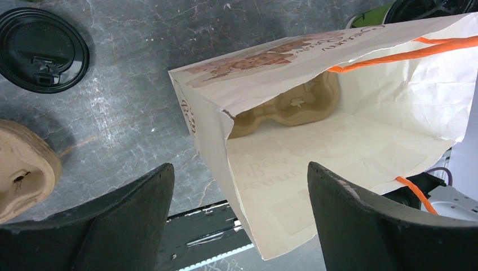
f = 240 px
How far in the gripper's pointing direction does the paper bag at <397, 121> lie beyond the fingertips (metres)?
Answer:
About 0.101 metres
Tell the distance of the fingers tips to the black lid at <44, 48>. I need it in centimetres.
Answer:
About 30.2 centimetres
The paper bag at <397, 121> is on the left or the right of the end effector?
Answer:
Right
